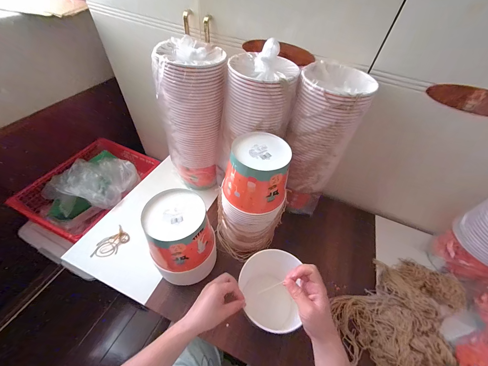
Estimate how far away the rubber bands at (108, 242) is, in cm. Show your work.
Endpoints: (90, 256), (122, 228)
Real size ≈ 12.4 cm
Apparent size = sqrt((122 - 90)^2 + (256 - 228)^2) = 43 px
Focal length ≈ 210 px
Depth = focal length * real size / apparent size = 210 * 12.4 / 43 = 60.6 cm
